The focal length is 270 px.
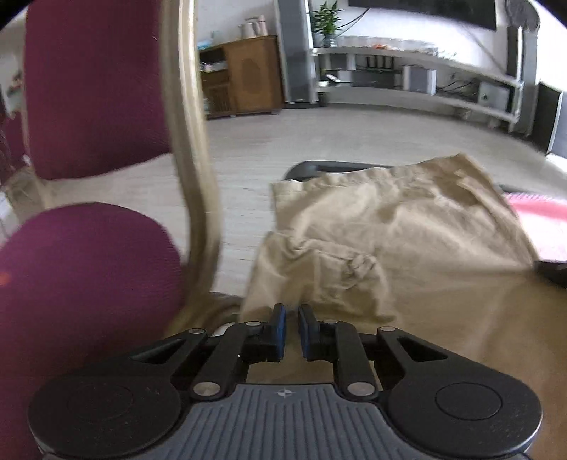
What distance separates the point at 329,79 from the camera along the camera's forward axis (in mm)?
1634

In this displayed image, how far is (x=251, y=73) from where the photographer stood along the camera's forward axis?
5.071ft

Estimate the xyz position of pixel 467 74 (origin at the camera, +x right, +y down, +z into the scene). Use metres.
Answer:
(1.394, -1.334, 1.290)

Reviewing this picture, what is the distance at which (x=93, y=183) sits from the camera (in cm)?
145.2

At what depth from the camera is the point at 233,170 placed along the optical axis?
114.1cm

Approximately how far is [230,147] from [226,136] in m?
0.212

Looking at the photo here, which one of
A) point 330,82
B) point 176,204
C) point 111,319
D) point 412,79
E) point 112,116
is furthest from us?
point 330,82

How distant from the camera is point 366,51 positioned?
4.455 ft

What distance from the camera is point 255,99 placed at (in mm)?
1689

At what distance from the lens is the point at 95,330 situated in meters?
0.139

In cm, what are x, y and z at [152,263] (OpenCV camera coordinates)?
(-9.8, 1.1, 17.5)

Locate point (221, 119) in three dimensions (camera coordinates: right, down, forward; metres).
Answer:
(-0.502, -1.025, 1.845)

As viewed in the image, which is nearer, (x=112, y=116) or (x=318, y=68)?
(x=112, y=116)

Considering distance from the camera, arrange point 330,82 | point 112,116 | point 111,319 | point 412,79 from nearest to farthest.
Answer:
1. point 111,319
2. point 112,116
3. point 412,79
4. point 330,82

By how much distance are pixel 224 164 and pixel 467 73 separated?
1.924 metres

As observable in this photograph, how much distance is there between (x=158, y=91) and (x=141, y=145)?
5.6 cm

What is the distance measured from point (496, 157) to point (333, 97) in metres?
1.263

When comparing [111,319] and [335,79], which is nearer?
[111,319]

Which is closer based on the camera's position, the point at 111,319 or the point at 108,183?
the point at 111,319

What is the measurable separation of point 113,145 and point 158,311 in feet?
0.552

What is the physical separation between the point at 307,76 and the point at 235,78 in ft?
1.724

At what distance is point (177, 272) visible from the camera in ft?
0.618

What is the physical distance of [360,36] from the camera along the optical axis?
136.0 cm
